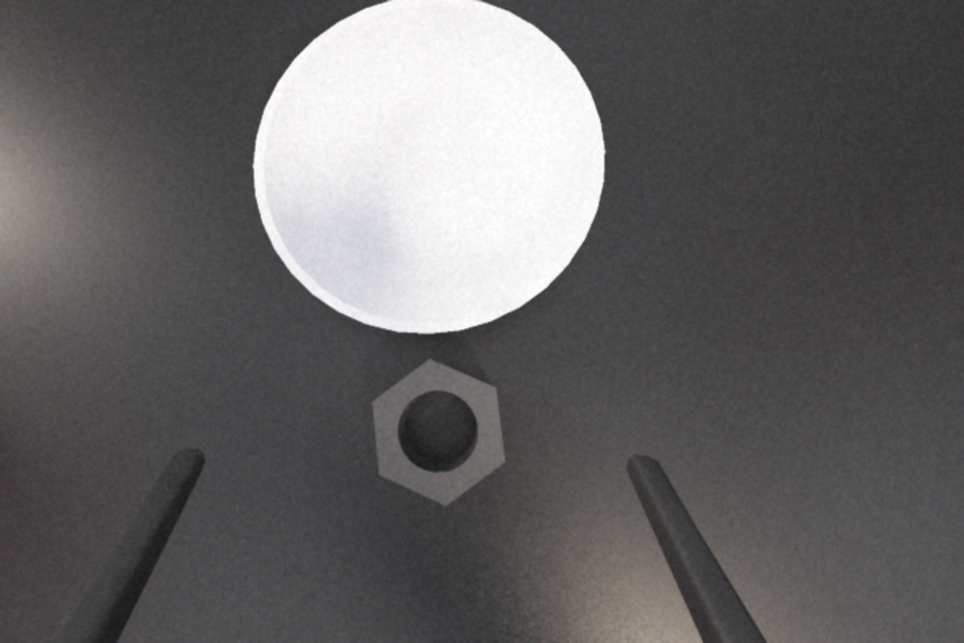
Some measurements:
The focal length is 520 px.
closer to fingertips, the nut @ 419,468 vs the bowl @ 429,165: The nut.
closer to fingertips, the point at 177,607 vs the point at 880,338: The point at 177,607.
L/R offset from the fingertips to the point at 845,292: 14.3 centimeters to the right.
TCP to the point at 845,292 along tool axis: 8.4 centimeters.
